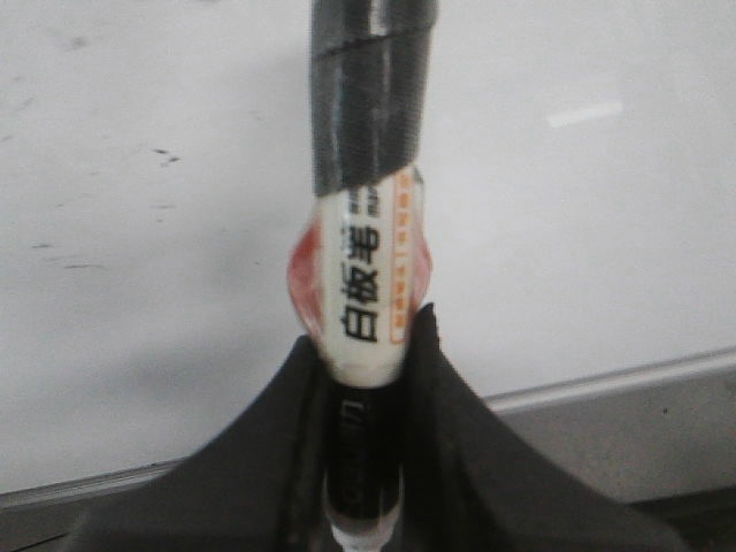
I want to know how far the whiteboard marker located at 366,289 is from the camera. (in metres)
It's 0.10 metres away.

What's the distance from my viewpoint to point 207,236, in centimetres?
Point 207,236 sits about 20 centimetres away.

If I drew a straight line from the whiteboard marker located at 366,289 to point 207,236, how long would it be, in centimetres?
roughly 12 centimetres

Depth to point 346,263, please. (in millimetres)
Maybe 94 millimetres.

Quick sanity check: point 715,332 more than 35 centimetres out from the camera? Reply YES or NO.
NO.

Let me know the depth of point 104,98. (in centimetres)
Maybe 16 centimetres.

